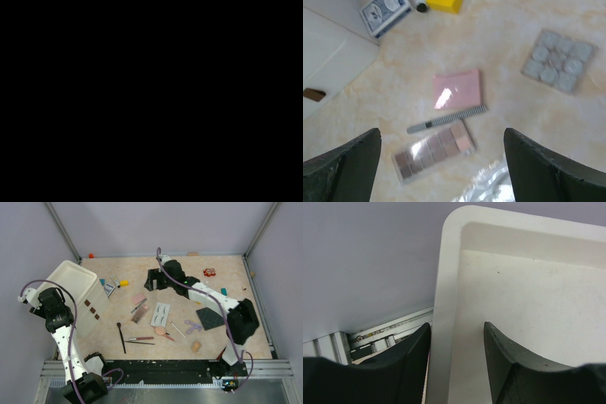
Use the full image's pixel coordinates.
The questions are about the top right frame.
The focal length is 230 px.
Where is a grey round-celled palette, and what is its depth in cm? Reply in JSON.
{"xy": [559, 68], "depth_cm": 28.6}
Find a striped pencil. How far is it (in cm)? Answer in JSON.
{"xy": [446, 119], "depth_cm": 34.1}
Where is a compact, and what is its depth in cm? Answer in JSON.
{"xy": [457, 89], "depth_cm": 33.4}
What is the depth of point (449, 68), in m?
0.355
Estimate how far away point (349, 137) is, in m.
0.418
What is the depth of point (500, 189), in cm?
30.3
